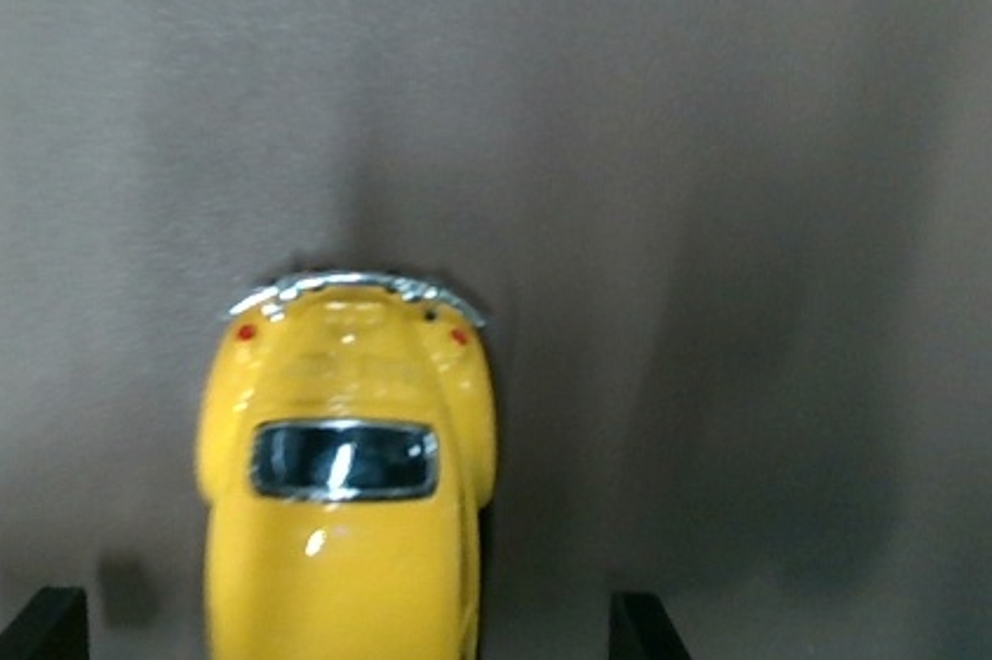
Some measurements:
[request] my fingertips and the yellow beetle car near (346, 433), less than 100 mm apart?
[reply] yes
